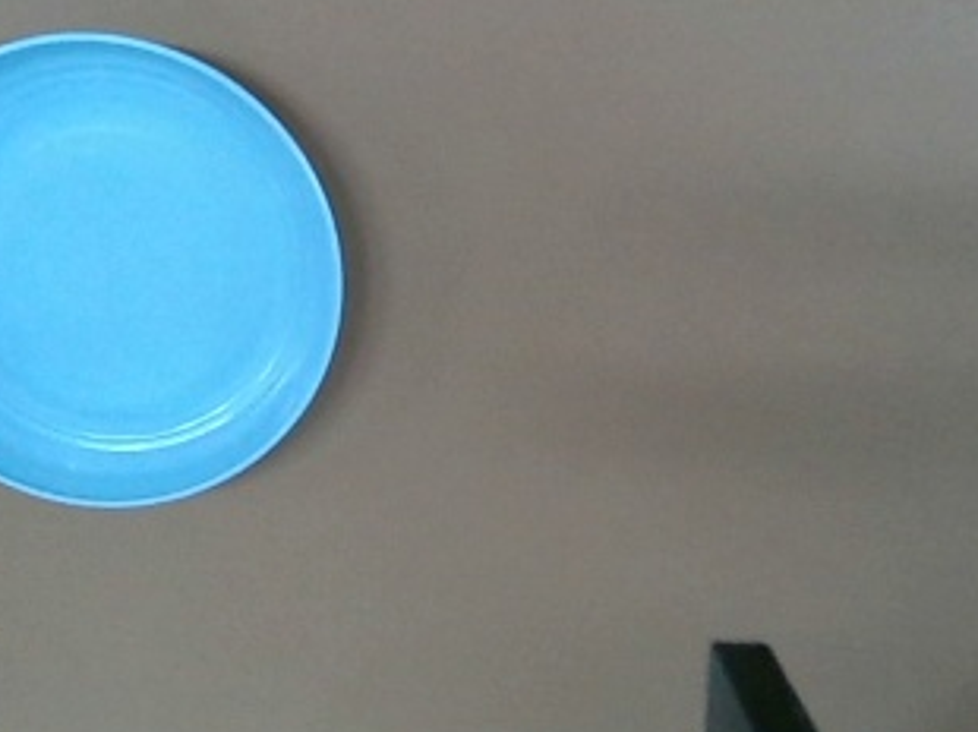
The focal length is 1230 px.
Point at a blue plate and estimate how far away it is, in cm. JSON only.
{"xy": [93, 244], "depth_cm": 51.0}
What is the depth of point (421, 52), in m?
0.494
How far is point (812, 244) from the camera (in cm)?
51.2
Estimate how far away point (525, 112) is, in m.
0.499
